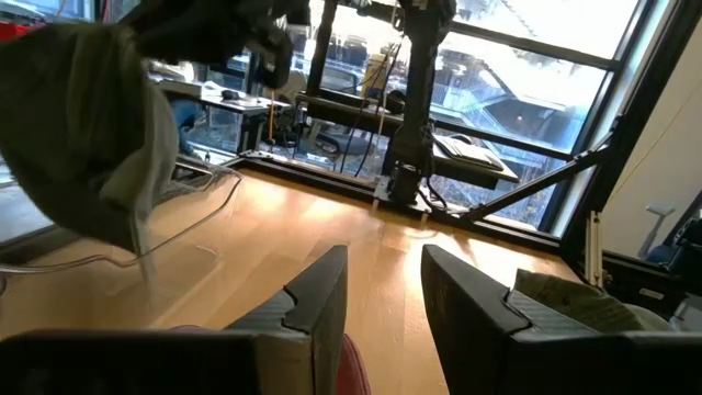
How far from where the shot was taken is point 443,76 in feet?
11.078

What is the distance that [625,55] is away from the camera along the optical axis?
10.062ft

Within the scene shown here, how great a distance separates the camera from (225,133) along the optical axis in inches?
135.33

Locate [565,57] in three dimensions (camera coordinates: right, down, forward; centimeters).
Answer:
(191.3, -130.0, 318.4)

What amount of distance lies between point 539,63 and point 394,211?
3.198m

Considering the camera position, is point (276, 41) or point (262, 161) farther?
point (262, 161)

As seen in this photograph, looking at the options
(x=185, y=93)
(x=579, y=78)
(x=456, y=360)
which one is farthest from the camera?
(x=579, y=78)

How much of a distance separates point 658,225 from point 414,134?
2.421 m

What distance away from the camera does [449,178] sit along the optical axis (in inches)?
47.96

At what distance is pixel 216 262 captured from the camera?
440 mm

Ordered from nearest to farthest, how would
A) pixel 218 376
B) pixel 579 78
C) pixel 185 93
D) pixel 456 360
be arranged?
pixel 218 376 < pixel 456 360 < pixel 185 93 < pixel 579 78

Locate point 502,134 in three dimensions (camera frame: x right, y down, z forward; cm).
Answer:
(144.9, -65.0, 344.9)

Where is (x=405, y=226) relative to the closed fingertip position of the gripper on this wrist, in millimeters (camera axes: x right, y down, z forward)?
(92, 32, 605)

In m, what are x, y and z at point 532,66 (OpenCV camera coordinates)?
(1.642, -1.241, 3.245)

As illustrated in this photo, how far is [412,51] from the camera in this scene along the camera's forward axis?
63.9 cm

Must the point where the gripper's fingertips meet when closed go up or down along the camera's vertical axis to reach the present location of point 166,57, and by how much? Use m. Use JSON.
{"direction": "up", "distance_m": 0.138}

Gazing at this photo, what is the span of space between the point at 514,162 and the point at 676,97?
52.86 inches

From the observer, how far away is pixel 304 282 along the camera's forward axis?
7.7 centimetres

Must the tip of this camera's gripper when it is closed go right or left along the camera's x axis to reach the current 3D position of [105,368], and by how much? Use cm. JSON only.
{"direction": "left", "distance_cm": 3.4}

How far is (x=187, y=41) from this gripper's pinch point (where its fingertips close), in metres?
0.282

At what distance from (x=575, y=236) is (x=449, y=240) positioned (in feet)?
0.899

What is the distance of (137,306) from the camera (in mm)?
340

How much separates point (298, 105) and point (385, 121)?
319 millimetres

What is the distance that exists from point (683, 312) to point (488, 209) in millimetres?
447

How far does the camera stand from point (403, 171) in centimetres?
77.0

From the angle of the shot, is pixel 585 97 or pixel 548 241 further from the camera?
pixel 585 97

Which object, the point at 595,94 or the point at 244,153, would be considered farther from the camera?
the point at 595,94
